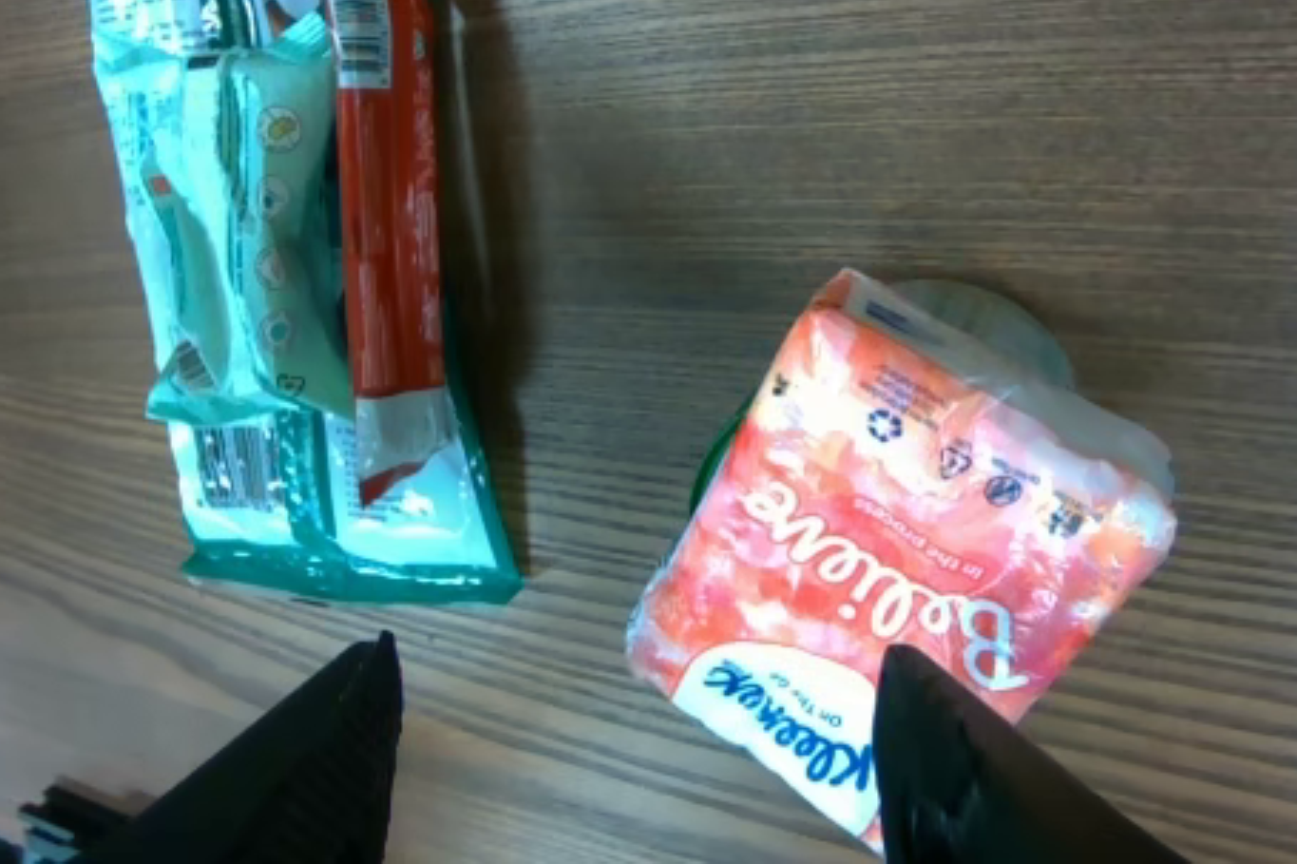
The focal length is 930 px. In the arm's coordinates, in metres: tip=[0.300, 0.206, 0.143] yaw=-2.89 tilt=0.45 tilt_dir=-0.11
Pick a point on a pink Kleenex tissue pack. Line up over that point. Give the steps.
Pink Kleenex tissue pack: at (902, 523)
Where the gripper would land: (762, 516)
Error right in the image ≈ 0.019 m
Error up in the image ≈ 0.002 m
Image right, in the arm's axes = (cos(yaw), sin(yaw)) = (cos(-2.89), sin(-2.89)) = (-0.969, -0.249)
Image up, in the arm's axes = (-sin(yaw), cos(yaw)) = (0.249, -0.969)
Move = error right * image right + error up * image up = 0.019 * (-0.969, -0.249) + 0.002 * (0.249, -0.969) = (-0.018, -0.007) m
Goal = tip + move = (0.300, 0.206) + (-0.018, -0.007) = (0.282, 0.199) m
Length of the move = sqrt((-0.018)^2 + (-0.007)^2) = 0.019 m
Lined up already (within 0.02 m)? 0.019 < 0.02, so yes
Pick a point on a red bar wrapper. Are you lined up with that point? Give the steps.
Red bar wrapper: at (386, 178)
Where the gripper would land: (762, 516)
Error right in the image ≈ -0.131 m
Error up in the image ≈ 0.036 m
Image right, in the arm's axes = (cos(yaw), sin(yaw)) = (cos(-2.89), sin(-2.89)) = (-0.969, -0.249)
Image up, in the arm's axes = (-sin(yaw), cos(yaw)) = (0.249, -0.969)
Move = error right * image right + error up * image up = -0.131 * (-0.969, -0.249) + 0.036 * (0.249, -0.969) = (0.136, -0.002) m
Goal = tip + move = (0.300, 0.206) + (0.136, -0.002) = (0.436, 0.204) m
Length of the move = sqrt(0.136^2 + (-0.002)^2) = 0.136 m
Lined up (within 0.02 m)? 0.136 >= 0.02, so no
